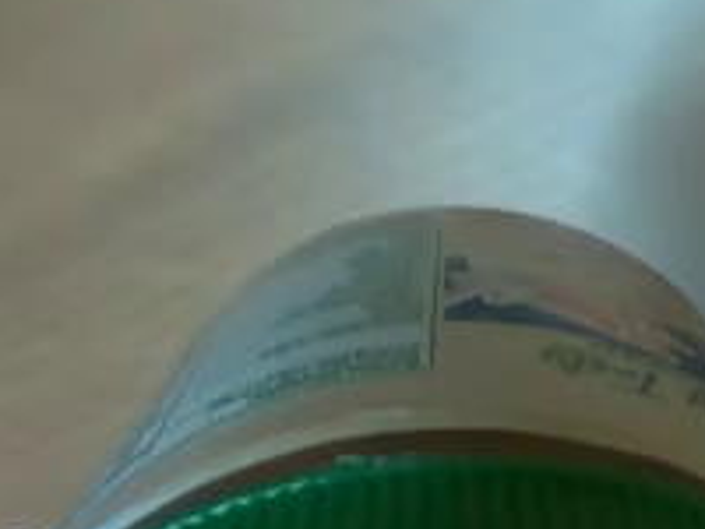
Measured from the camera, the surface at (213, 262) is 37.4 centimetres away.
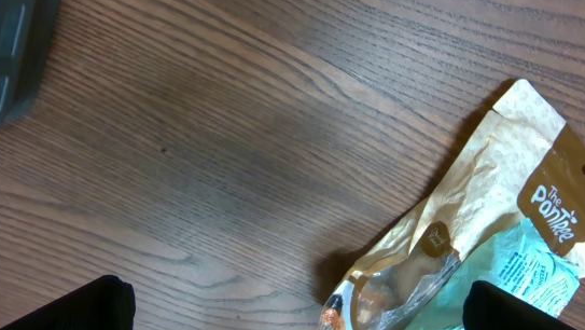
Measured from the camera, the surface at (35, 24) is 20.1 centimetres away.
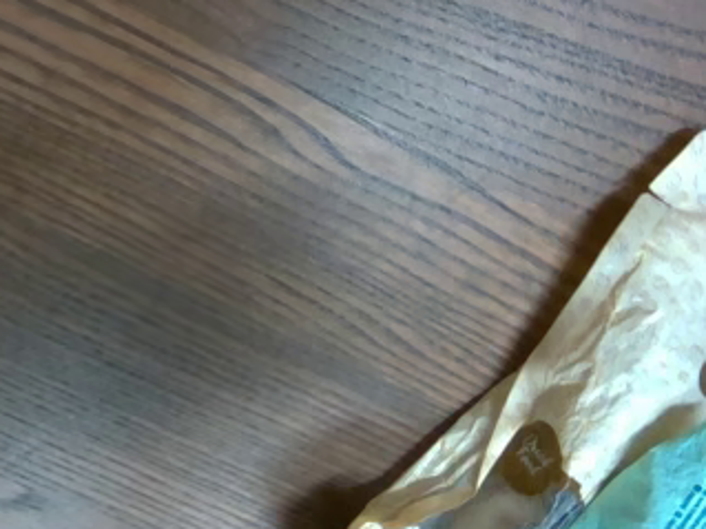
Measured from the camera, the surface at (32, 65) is 20.8 centimetres away.
